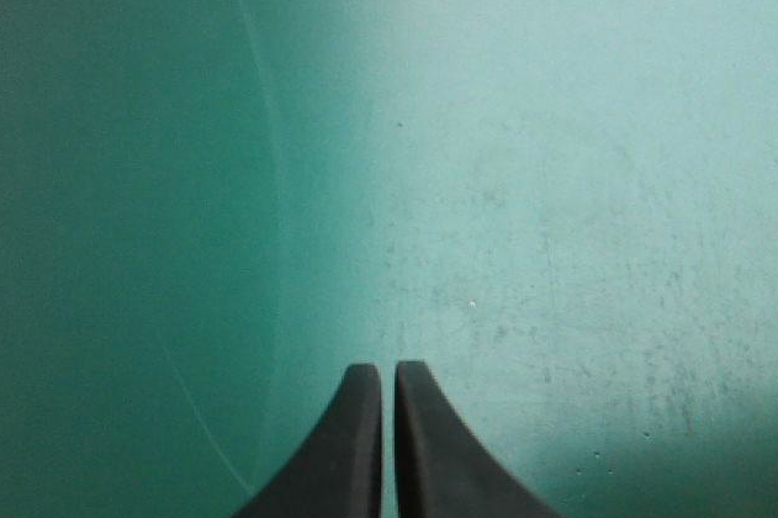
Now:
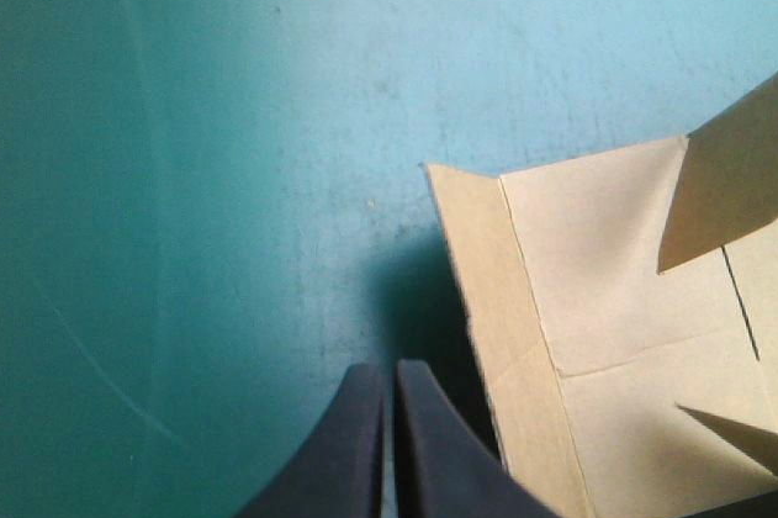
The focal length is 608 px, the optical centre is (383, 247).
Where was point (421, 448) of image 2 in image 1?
on the gripper
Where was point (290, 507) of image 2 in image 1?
on the gripper
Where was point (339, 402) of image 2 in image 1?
on the gripper
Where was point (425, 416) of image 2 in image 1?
on the gripper
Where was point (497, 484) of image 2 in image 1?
on the gripper
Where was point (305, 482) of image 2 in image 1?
on the gripper
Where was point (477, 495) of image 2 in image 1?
on the gripper
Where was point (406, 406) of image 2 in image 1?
on the gripper
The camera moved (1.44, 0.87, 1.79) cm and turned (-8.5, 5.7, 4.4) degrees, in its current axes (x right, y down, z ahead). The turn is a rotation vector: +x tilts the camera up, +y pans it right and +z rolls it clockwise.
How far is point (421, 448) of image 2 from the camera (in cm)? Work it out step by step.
Match in image 1: it moves with the camera, so can't triangulate
Depth by eye ≈ 8.5 cm
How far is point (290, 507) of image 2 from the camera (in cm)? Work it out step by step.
Match in image 1: it moves with the camera, so can't triangulate
Depth by eye ≈ 7.1 cm
